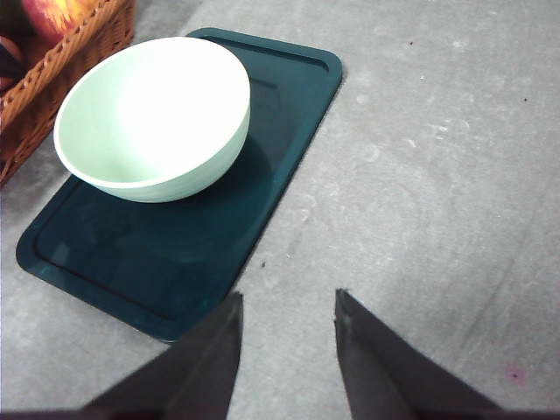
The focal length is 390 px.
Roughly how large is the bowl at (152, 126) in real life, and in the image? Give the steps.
Real size ≈ 12.9 cm
Edges: (56, 119), (248, 119)
Size in the image = 248 - 56 = 192 px
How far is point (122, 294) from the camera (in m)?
0.27
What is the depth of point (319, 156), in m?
0.30
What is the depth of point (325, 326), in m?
0.24
